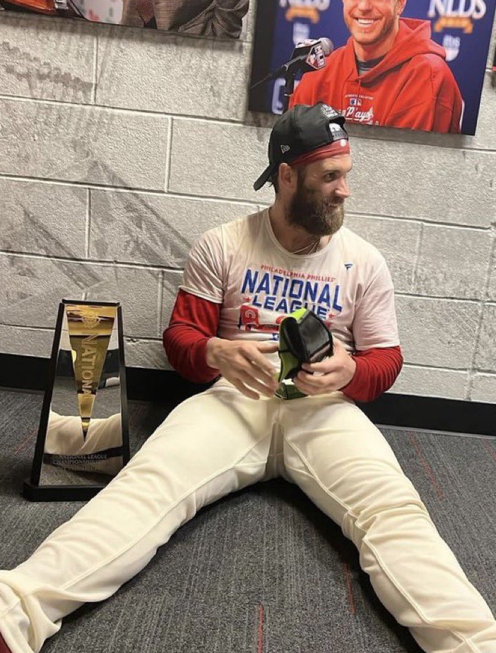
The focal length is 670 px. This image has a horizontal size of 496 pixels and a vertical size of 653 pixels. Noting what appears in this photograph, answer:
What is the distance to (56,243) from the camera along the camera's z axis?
87.0 inches

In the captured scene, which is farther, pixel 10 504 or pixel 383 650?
pixel 10 504

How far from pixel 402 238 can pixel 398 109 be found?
1.34ft

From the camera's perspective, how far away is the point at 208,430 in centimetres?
152

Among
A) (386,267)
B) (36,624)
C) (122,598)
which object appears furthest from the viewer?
(386,267)

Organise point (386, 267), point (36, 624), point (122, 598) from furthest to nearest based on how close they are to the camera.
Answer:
point (386, 267)
point (122, 598)
point (36, 624)

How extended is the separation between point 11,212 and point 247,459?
1.21 meters

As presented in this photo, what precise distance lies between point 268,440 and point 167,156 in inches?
40.1

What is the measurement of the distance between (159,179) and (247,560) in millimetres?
1250

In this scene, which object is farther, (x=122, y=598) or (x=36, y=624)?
(x=122, y=598)

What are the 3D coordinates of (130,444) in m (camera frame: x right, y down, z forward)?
(-0.34, 0.34, 1.93)

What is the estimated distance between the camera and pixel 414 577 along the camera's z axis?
1159 mm

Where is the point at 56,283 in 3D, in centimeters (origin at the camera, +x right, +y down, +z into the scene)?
(-64, -15, 224)

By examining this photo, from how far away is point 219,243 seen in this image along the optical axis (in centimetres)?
180

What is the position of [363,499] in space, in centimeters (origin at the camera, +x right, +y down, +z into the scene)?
(24, 36, 140)

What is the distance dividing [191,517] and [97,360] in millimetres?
451

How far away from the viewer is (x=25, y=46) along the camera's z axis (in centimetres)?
207

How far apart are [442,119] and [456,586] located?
145cm

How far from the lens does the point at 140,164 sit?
2143 mm

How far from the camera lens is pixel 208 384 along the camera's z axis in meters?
2.27

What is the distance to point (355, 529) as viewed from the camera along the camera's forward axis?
138 centimetres

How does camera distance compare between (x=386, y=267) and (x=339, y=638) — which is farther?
(x=386, y=267)

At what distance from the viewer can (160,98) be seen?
209 cm
